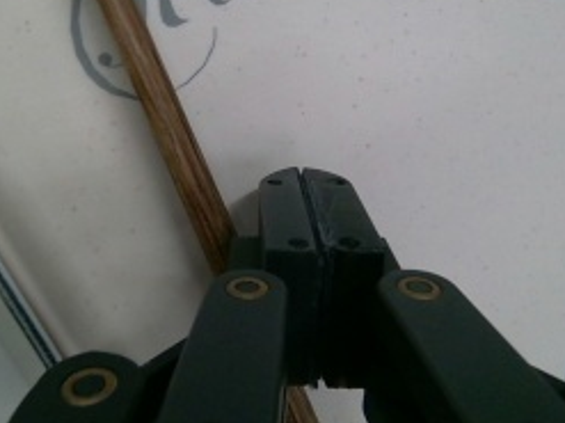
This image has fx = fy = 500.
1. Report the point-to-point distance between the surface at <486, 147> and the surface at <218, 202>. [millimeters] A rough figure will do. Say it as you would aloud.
Seventy-five millimetres.
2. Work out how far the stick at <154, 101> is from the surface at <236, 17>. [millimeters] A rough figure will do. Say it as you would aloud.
Twenty-seven millimetres.
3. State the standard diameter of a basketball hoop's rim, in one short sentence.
A standard basketball rim is about 46 cm (18 inches) in diameter.
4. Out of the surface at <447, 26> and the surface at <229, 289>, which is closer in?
The surface at <229, 289>.
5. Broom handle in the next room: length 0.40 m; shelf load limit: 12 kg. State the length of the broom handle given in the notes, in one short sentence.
The broom handle is 0.40 m long.
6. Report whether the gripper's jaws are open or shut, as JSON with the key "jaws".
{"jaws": "shut"}
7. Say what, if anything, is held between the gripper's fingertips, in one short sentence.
Nothing is visibly held between the gripper's fingertips.
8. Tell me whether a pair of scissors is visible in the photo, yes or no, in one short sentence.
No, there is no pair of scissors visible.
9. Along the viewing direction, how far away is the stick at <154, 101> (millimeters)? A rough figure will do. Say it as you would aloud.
Ninety-five millimetres.
